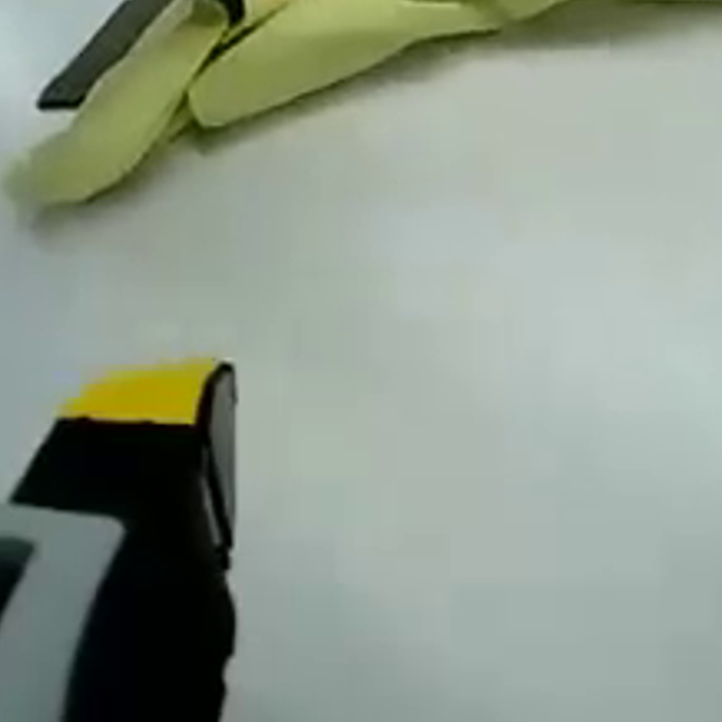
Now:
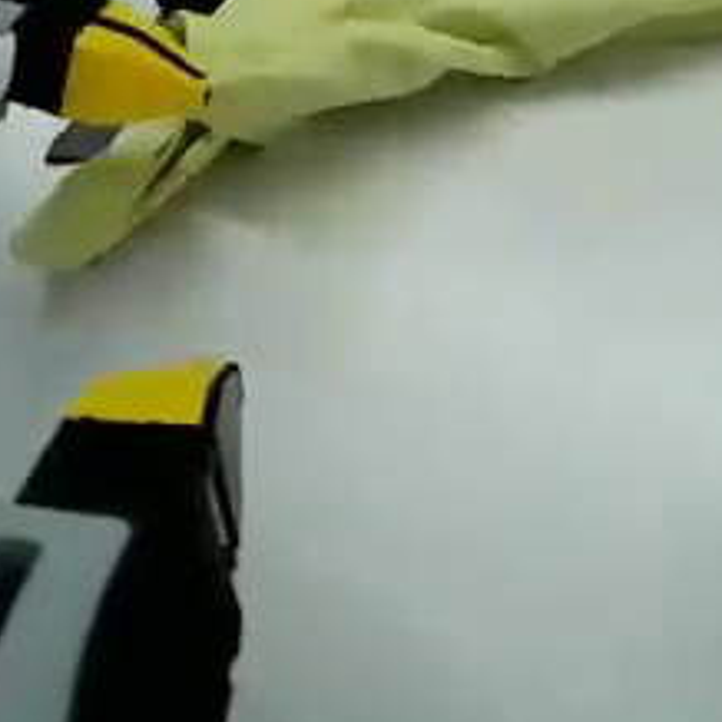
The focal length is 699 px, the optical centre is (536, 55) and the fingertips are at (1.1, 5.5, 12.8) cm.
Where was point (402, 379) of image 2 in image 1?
[390, 338]
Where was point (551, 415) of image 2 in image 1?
[536, 383]
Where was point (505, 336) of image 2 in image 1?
[491, 297]
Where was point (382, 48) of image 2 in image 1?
[370, 2]
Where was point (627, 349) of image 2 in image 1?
[609, 317]
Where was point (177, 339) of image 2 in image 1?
[166, 290]
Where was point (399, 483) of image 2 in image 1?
[387, 450]
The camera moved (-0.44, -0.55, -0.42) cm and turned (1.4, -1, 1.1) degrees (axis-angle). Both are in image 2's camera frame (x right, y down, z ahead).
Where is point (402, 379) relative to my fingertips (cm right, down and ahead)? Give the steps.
Match in image 1: (390, 338)
Lens distortion: too large to triangulate
Estimated depth ≈ 17.0 cm
Right of the camera ≈ -3.6 cm
Down from the camera ≈ 8.6 cm
From the fingertips = (right, down, depth) - fingertips = (-3.6, 8.6, 17.0) - (1.1, 5.5, 12.8) = (-4.7, 3.1, 4.2) cm
Between the fingers? no
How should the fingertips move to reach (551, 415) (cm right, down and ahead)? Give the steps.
Match in image 1: (536, 383)
Lens distortion: too large to triangulate
Estimated depth ≈ 15.2 cm
Right of the camera ≈ 0.4 cm
Down from the camera ≈ 8.6 cm
From the fingertips = (right, down, depth) - fingertips = (0.4, 8.6, 15.2) - (1.1, 5.5, 12.8) = (-0.7, 3.1, 2.4) cm
Between the fingers? no
